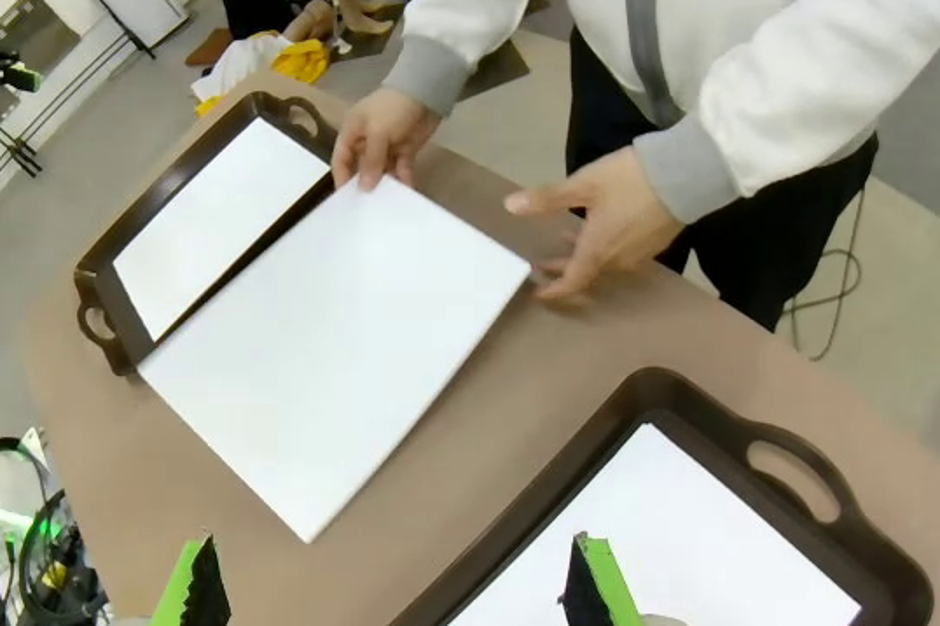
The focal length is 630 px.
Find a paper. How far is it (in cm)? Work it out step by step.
Position in the image: (306, 369)
Edge pixels: (222, 456), (459, 218)
Size in pixels = sqrt((459 - 222)^2 + (456 - 218)^2) = 336 px
Real size ≈ 30.8 cm
Distance from the camera = focal length * real size / size in pixels = 630 * 30.8 / 336 = 57.8 cm
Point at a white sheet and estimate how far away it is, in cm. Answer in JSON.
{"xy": [262, 172], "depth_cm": 77.6}
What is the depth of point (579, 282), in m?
0.47
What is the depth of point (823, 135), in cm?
33.8
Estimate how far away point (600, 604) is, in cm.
11.7
